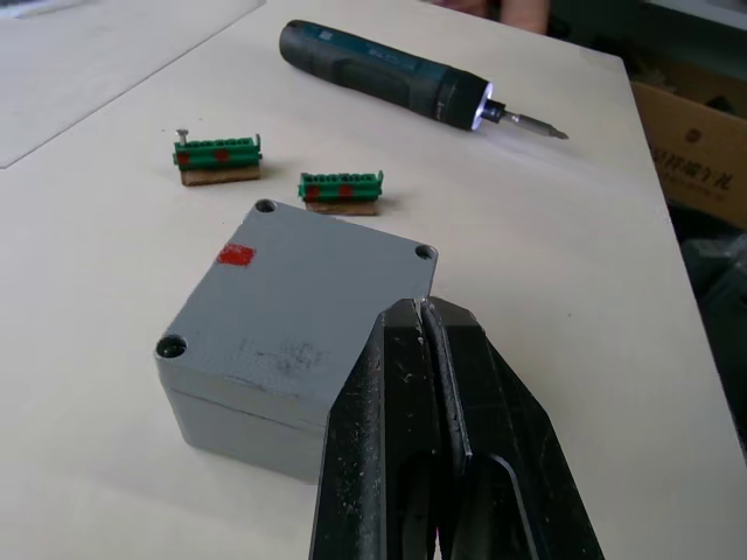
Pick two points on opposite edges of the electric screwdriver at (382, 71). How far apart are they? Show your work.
Real span ≈ 23.4 cm
Endpoints: (280, 35), (567, 137)
Span in pixels = √((567 − 280)² + (137 − 35)²) = 305 px
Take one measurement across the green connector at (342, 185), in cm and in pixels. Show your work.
Real span ≈ 4.6 cm
Endpoints: (299, 187), (380, 185)
Span in pixels = √((380 − 299)² + (187 − 185)²) = 81 px
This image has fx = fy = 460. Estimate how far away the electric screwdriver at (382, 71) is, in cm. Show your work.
Depth = focal length × real span / span in pixels = 460 × 23.4 / 305 = 35.3 cm
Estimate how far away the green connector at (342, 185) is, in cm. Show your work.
Depth = focal length × real span / span in pixels = 460 × 4.6 / 81 = 26.1 cm
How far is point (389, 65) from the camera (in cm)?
33.3
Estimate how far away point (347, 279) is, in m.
0.153
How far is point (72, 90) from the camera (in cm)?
28.7
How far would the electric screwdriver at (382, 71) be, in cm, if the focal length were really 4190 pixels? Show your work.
Depth = focal length × real span / span in pixels = 4190 × 23.4 / 305 = 321.5 cm
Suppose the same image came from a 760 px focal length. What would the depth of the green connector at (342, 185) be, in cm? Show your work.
Depth = focal length × real span / span in pixels = 760 × 4.6 / 81 = 43.2 cm
